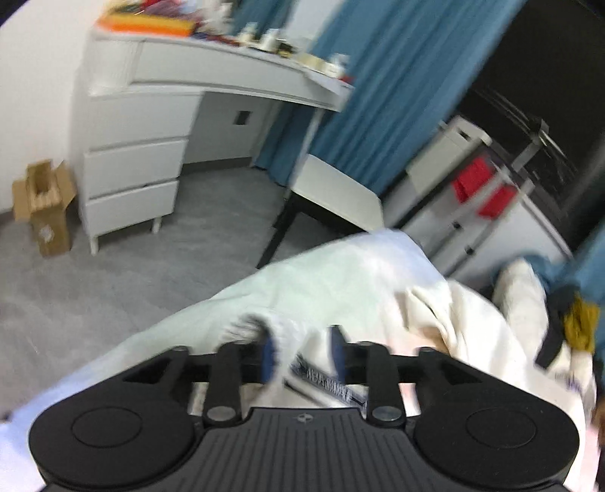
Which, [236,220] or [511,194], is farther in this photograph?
[236,220]

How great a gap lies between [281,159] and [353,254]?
5.178 feet

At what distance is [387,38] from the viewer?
116.5cm

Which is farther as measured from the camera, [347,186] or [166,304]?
[347,186]

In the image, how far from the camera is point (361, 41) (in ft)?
4.106

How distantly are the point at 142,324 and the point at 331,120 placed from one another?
4.754 ft

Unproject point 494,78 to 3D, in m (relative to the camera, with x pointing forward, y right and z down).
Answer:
(1.061, 1.043, -1.033)

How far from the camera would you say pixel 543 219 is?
109.2 centimetres

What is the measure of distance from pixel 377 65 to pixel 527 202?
3.642ft

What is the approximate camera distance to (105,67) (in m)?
0.499

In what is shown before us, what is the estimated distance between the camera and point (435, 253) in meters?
1.357

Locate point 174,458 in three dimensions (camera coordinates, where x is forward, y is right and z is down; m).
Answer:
(0.044, -0.027, 0.040)

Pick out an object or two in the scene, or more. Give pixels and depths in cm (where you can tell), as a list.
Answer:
- white dresser (128, 151): 73.7 cm
- cardboard box (45, 208)

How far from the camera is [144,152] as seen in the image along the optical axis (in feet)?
2.601

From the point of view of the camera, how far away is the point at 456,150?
0.910 m

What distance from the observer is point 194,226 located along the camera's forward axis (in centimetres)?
131.2

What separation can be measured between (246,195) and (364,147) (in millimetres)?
747

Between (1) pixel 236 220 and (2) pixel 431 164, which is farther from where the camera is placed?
(1) pixel 236 220
